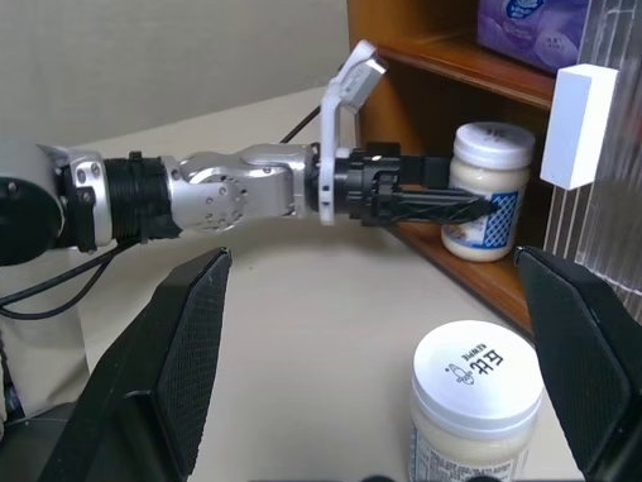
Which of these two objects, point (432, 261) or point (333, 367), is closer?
point (333, 367)

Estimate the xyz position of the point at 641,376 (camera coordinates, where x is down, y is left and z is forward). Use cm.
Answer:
(1.9, -4.5, 6.8)

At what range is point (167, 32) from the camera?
887 millimetres

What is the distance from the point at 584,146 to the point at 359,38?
187 millimetres

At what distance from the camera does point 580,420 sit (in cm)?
7.9

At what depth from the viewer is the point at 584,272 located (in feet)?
0.298

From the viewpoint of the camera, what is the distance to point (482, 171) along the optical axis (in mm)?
304

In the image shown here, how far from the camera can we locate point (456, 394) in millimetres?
183

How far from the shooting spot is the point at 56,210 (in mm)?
273

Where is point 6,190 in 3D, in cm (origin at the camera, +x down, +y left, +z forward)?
(-2.6, 16.1, 25.6)

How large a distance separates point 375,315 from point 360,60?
0.170 m

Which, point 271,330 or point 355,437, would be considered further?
point 271,330

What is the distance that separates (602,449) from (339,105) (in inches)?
11.64

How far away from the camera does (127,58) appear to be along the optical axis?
2.902ft

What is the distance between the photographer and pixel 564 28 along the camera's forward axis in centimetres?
24.5

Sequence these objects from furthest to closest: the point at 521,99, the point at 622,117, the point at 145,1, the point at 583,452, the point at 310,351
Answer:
the point at 145,1 → the point at 310,351 → the point at 521,99 → the point at 622,117 → the point at 583,452

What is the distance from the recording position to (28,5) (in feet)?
2.607

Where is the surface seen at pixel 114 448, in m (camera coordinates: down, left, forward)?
(0.028, 0.027, 0.067)

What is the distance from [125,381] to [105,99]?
95.0 centimetres

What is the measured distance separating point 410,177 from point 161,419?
11.39 inches

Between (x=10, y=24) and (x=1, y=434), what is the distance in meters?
0.801

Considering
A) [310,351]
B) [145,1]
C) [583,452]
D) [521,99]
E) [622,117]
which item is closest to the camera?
[583,452]

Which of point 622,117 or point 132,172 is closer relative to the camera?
point 622,117
